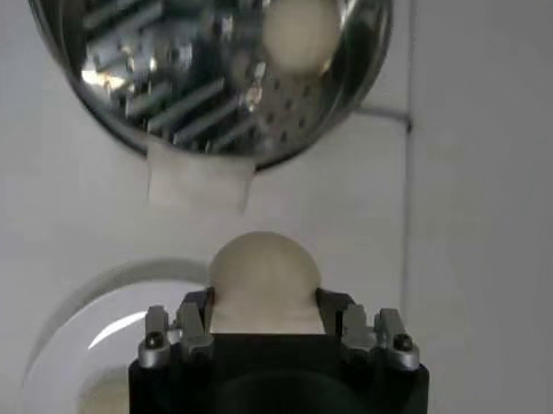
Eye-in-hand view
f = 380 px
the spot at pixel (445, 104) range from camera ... 65.5 centimeters
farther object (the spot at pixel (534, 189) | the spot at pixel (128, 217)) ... the spot at pixel (534, 189)
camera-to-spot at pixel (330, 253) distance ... 56.9 centimeters
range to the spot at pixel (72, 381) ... 44.5 centimeters
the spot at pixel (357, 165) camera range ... 59.8 centimeters
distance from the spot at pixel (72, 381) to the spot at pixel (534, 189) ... 78.9 centimeters
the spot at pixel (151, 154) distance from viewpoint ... 49.1 centimeters
